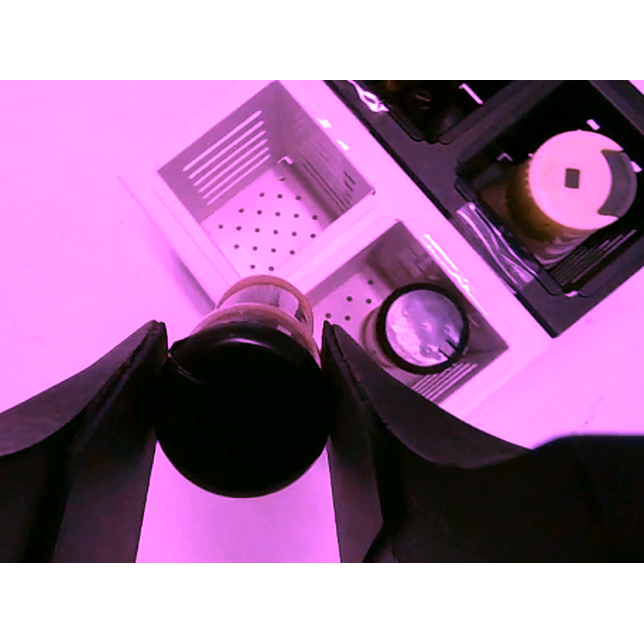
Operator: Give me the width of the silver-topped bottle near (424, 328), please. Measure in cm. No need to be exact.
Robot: Roughly 4 cm.
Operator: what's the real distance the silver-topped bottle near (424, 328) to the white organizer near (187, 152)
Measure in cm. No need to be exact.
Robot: Roughly 14 cm.
